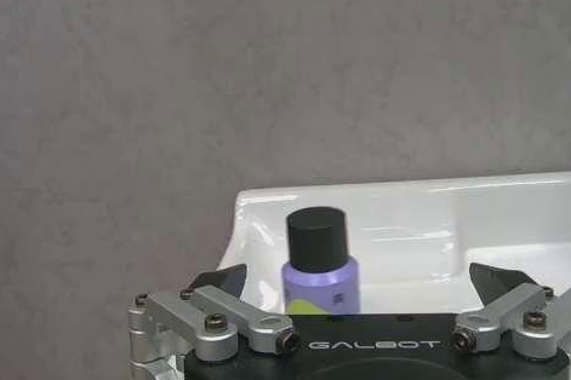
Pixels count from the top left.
Query: The black cap @ 314,229 width?
[a] 19 millimeters
[b] 31 millimeters
Result: [b]
